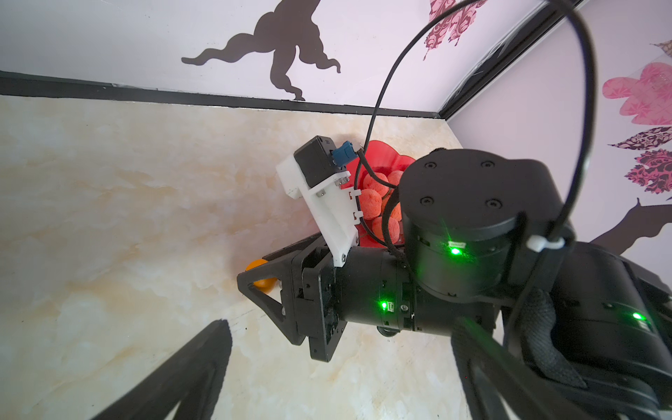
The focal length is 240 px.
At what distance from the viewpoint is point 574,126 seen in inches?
22.73

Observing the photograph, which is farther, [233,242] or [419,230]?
[233,242]

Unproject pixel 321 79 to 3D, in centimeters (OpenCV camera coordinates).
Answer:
(-3.4, -20.7, 43.4)

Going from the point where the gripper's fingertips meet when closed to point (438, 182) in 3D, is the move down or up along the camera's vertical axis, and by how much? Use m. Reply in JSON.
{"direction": "up", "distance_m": 0.059}

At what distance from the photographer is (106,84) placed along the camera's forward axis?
0.888 feet

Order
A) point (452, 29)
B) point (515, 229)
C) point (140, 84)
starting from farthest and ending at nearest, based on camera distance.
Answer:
1. point (452, 29)
2. point (140, 84)
3. point (515, 229)

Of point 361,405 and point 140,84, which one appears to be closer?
point 361,405

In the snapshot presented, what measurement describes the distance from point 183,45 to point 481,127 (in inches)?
30.46

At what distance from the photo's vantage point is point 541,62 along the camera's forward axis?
23.80 inches

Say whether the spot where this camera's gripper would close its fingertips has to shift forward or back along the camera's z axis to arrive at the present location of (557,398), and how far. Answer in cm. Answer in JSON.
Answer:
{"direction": "back", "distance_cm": 3.7}

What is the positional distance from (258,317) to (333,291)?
10.6 cm

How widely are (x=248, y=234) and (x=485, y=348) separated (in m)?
0.241

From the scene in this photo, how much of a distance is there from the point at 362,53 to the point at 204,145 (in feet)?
1.054

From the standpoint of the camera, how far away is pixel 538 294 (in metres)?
0.117

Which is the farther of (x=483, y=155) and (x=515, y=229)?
(x=483, y=155)

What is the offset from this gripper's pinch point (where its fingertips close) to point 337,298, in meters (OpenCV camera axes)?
(0.000, 0.020, 0.084)

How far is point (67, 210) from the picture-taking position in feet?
0.639

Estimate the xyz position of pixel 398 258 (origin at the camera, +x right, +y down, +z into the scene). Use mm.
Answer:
(43, 41, 172)

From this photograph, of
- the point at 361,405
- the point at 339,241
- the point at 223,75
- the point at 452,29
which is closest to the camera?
the point at 339,241

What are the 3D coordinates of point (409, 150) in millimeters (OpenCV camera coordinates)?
(159, -103, 538)

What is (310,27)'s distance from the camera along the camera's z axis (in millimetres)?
349

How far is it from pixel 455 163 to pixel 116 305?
0.266m

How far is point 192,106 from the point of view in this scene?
11.76 inches

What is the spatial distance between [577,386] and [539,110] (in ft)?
2.374

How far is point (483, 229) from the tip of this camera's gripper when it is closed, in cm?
7.2

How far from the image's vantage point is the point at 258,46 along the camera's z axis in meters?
0.332

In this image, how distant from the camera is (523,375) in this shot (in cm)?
6.3
